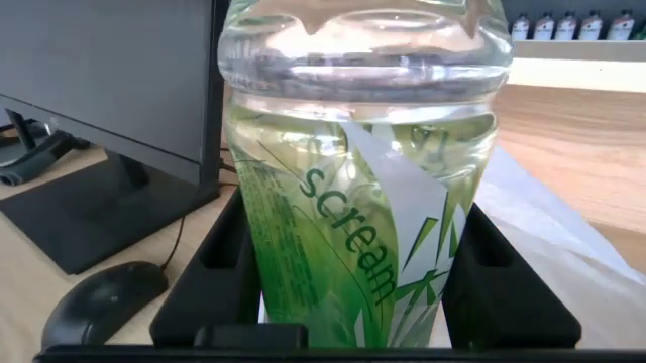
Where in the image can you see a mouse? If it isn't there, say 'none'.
(99, 305)
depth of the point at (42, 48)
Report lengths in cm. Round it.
26 cm
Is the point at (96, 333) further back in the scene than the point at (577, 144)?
No
